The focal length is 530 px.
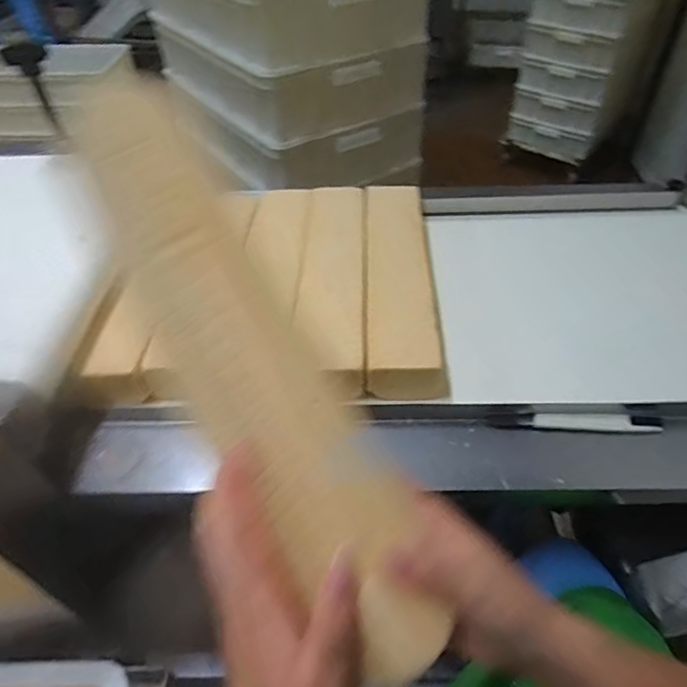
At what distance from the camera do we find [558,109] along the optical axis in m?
2.338

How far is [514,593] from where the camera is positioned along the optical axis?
11.15 inches

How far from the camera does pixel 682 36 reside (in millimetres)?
1577

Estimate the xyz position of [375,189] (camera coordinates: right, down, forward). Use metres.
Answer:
(0.047, -0.227, 0.773)

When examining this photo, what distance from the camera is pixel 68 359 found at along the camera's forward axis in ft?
1.675

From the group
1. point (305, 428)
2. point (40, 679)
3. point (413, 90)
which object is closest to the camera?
point (305, 428)

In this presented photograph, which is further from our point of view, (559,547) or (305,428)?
(559,547)

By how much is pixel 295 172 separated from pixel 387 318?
0.601 m

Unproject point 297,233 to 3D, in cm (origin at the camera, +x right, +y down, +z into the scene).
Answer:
(-6.1, -14.8, 70.8)

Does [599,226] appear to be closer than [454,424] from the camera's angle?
No

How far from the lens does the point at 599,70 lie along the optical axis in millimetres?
2096

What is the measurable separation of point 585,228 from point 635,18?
4.738ft

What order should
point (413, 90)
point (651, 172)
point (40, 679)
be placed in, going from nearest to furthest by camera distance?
1. point (40, 679)
2. point (413, 90)
3. point (651, 172)

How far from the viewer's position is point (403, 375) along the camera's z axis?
1.764 feet

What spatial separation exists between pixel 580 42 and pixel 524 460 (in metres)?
2.269

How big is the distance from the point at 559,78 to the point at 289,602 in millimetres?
2488

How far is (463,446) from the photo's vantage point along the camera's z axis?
52.4 centimetres

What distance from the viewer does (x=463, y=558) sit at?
0.905 feet

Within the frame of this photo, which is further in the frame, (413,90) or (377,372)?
(413,90)

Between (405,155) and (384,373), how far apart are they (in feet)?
2.879

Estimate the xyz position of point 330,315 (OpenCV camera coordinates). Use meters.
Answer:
(-0.015, -0.032, 0.597)

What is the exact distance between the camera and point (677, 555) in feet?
1.865

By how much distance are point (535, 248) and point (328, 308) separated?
19.12 inches
